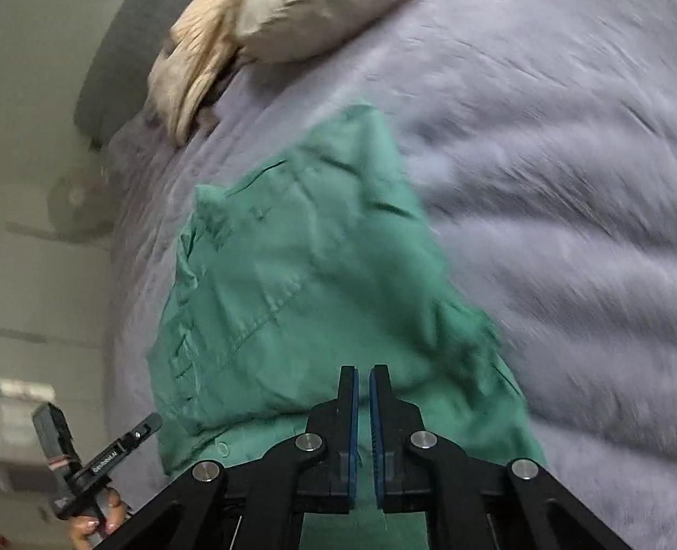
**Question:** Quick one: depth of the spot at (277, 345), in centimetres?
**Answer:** 23.0 cm

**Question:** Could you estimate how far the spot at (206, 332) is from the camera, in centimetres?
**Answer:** 32.8 cm

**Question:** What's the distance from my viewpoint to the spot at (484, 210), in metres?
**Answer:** 0.161 m

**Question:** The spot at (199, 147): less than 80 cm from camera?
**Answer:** yes

